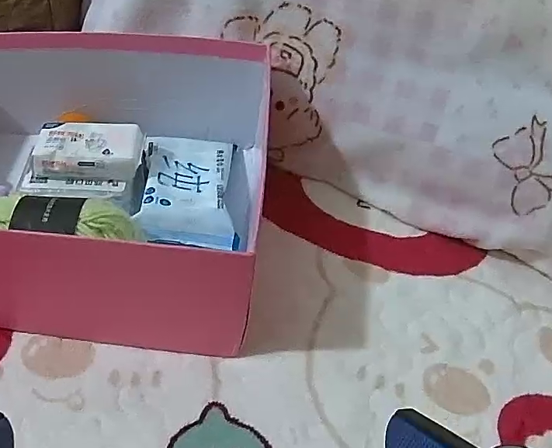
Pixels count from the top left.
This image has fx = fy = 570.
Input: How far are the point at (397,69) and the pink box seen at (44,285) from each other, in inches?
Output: 12in
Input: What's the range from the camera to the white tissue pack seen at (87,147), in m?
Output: 0.40m
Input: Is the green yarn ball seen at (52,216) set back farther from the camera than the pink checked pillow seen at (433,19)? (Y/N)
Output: N
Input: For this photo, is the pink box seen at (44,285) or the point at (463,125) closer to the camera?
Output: the pink box seen at (44,285)
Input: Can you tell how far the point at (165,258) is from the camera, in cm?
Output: 29cm
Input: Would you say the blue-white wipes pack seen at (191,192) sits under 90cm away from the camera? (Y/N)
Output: Y
